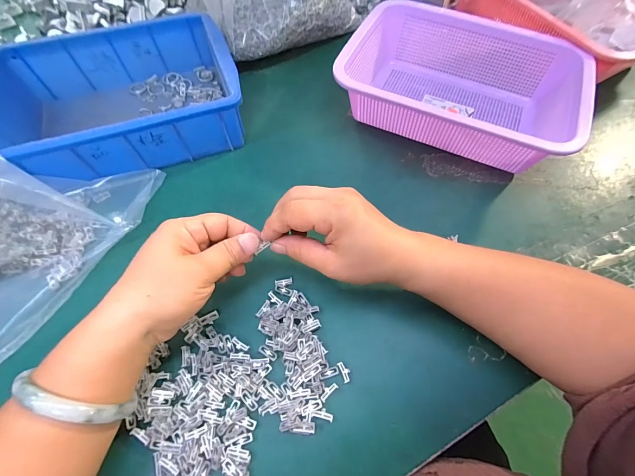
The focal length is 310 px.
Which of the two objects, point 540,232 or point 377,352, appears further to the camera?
point 540,232

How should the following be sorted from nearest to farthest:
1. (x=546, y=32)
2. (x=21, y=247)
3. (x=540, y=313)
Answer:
(x=540, y=313), (x=21, y=247), (x=546, y=32)

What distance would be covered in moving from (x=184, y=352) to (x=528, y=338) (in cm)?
26.9

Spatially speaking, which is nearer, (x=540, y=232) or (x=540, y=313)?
(x=540, y=313)

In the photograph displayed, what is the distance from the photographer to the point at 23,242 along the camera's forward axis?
0.304 meters

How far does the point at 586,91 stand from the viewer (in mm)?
314

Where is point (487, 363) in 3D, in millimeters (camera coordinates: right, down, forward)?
(146, 108, 265)

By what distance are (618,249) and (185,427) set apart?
0.431 meters

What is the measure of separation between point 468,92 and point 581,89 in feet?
0.433

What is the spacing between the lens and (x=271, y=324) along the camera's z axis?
0.888ft

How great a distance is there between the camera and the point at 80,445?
0.204m

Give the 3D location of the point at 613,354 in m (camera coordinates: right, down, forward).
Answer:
(0.202, 0.079, 0.207)

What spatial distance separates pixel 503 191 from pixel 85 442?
1.386 feet

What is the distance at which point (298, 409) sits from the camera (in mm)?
245

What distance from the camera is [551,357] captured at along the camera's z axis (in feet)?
0.729

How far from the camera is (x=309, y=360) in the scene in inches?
10.19

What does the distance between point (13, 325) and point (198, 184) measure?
0.643 ft

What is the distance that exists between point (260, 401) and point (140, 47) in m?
0.430

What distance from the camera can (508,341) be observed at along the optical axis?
0.238m

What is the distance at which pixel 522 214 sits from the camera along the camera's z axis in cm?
33.2

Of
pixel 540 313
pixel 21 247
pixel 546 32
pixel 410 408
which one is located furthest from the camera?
pixel 546 32

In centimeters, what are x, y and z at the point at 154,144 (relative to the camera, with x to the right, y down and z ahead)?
(-17.1, -9.9, 33.8)

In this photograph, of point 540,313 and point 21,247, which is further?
point 21,247
